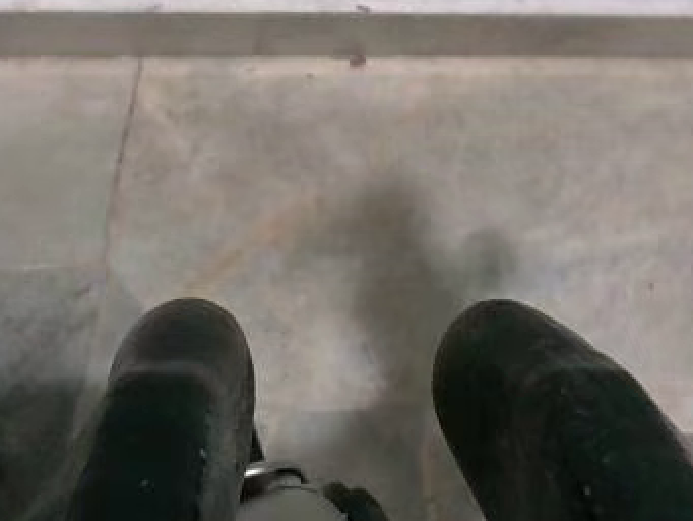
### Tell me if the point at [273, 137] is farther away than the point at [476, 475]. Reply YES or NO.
YES

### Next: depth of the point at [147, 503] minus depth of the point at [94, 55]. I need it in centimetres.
About -58.1 cm

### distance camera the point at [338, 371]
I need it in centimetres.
About 64.9 cm

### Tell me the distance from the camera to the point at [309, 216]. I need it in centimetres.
About 65.8 cm

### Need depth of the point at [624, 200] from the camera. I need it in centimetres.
About 71.1 cm

